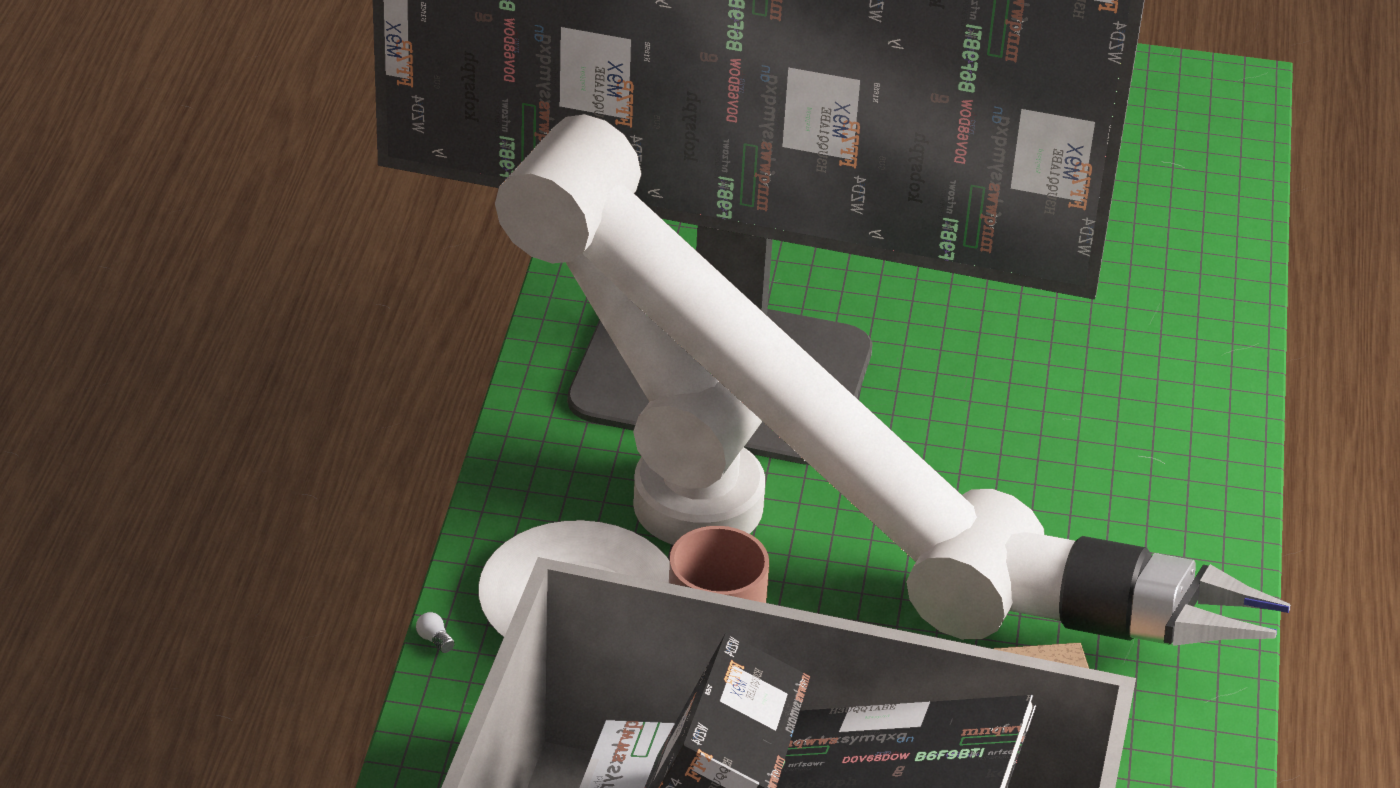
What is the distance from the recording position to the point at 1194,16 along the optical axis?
4.364 meters

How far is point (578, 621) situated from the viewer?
204.1 centimetres

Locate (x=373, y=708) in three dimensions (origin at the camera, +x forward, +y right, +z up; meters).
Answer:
(3.273, -0.350, -0.337)

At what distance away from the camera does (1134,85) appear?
2.771m

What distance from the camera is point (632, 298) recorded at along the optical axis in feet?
7.140

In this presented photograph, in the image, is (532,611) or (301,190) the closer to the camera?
(532,611)

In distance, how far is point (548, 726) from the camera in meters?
2.114

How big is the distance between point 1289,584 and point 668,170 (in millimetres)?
1413

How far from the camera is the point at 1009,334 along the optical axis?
249.2 cm

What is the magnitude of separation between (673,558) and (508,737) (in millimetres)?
195

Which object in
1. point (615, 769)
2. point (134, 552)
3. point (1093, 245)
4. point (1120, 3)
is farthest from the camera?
point (134, 552)

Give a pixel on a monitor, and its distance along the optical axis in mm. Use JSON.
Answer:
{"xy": [789, 134], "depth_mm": 2263}

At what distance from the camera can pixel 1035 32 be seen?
215.5 cm

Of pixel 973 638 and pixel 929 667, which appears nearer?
pixel 929 667

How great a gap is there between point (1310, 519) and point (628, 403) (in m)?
1.410

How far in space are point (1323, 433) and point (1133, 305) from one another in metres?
1.226

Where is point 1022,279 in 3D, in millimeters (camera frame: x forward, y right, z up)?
(2296, 243, 86)

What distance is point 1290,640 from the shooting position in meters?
3.411
